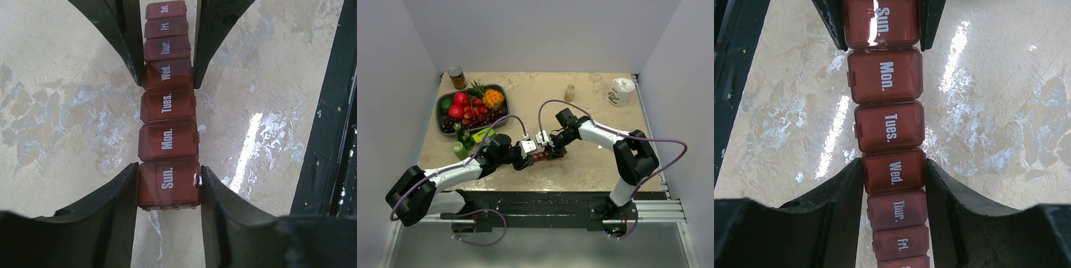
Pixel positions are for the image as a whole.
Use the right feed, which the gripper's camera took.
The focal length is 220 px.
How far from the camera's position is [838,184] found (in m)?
0.097

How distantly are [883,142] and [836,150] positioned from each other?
0.277 ft

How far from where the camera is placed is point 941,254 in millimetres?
96

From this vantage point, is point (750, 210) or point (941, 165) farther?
point (941, 165)

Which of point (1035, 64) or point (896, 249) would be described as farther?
point (1035, 64)

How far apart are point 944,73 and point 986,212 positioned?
0.513ft

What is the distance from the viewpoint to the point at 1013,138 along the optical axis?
7.80 inches

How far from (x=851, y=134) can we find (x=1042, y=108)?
0.574 ft

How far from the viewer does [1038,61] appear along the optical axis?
0.642 feet

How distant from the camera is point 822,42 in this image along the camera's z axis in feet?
0.636

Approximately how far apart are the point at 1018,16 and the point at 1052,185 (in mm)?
157

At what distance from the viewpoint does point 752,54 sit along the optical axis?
19.8 centimetres

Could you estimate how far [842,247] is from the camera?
8.6 cm

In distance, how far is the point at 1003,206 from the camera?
2.93 inches

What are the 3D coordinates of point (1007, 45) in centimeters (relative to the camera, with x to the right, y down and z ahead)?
(9.9, -8.2, 19.5)

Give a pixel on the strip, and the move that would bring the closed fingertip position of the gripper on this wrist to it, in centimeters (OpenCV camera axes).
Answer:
[886, 78], offset (-0.4, -4.9, -3.3)

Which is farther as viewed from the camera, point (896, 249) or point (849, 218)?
point (896, 249)

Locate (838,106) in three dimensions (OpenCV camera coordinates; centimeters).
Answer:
(-5.2, -2.8, 19.6)
